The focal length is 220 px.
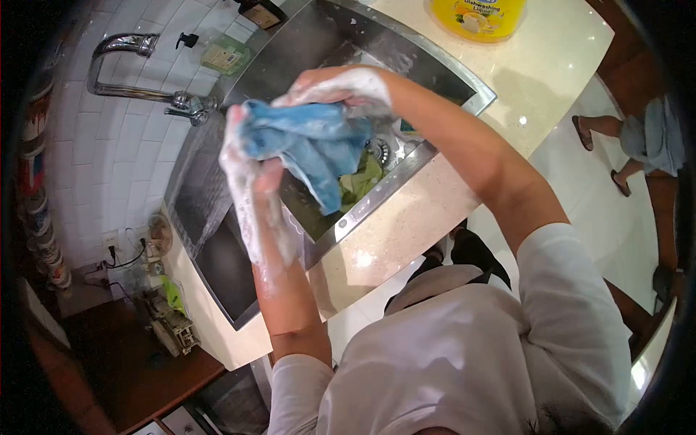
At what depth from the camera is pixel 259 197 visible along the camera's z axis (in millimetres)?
251

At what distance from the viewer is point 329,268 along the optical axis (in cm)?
37.7

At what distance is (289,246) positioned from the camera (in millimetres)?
287

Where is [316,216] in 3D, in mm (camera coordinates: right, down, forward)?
(-82, -6, 526)

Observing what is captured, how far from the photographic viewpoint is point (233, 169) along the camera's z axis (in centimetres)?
22.4

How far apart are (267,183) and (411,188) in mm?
196

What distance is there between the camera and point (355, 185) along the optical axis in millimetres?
488

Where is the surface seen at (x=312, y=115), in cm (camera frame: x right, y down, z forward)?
(-4.5, -12.2, 24.0)

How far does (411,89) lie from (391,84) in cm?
2.1

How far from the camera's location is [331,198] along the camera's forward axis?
35.6 centimetres

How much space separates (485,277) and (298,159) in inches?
14.19

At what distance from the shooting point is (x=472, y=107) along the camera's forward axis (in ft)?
0.846

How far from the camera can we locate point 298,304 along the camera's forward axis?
282 millimetres

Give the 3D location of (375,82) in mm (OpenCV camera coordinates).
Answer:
(25, -142, 200)

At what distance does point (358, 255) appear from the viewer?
35.6cm

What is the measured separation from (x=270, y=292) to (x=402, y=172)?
24.8 cm
